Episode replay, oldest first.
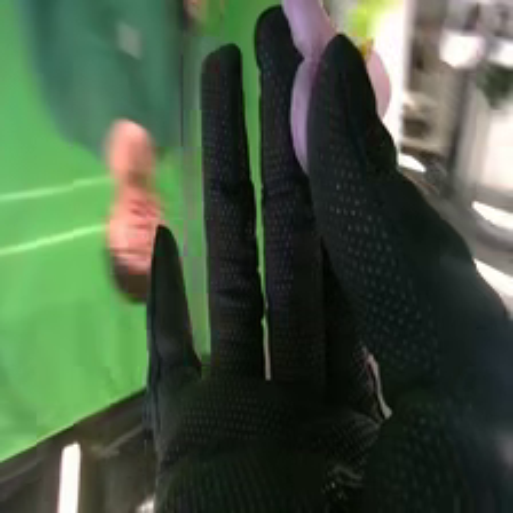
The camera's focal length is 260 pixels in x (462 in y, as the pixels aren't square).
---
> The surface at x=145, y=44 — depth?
about 722 millimeters
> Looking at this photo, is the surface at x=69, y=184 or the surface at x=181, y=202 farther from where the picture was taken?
the surface at x=181, y=202
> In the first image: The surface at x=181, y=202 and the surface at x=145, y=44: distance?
about 605 millimeters
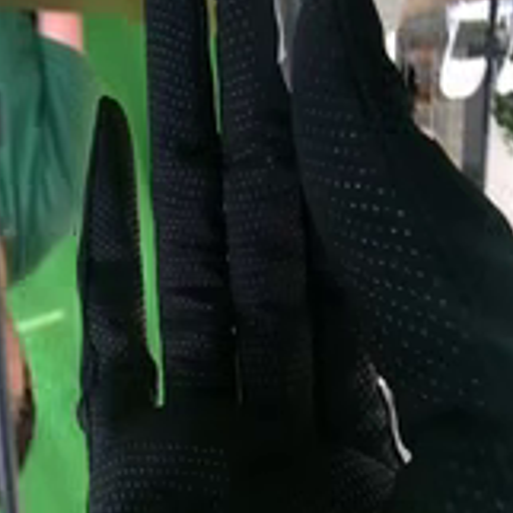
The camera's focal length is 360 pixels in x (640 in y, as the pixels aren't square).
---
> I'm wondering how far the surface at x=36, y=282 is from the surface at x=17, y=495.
about 934 millimeters
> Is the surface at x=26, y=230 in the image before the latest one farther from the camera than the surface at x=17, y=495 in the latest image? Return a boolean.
true
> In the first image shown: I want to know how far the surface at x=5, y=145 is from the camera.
about 940 millimeters
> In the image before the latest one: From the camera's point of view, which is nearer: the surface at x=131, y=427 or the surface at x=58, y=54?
the surface at x=58, y=54
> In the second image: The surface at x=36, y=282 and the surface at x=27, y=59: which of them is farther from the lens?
the surface at x=36, y=282
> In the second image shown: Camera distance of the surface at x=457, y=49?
about 2935 millimeters
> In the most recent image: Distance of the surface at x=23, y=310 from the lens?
about 1128 millimeters
